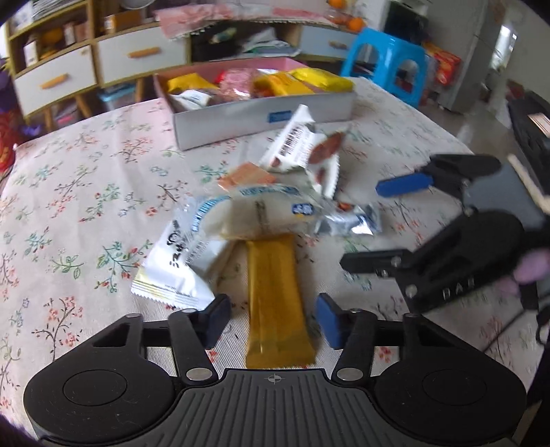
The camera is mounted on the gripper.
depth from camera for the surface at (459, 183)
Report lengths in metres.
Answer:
~0.162 metres.
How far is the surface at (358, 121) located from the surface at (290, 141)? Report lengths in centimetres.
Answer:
~19.8 centimetres.
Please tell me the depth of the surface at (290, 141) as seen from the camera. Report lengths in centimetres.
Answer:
~22.1 centimetres.
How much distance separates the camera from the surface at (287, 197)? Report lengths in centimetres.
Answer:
~18.8 centimetres.
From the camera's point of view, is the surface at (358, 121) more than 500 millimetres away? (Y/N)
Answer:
N.
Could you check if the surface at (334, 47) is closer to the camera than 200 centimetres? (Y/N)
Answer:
Y.
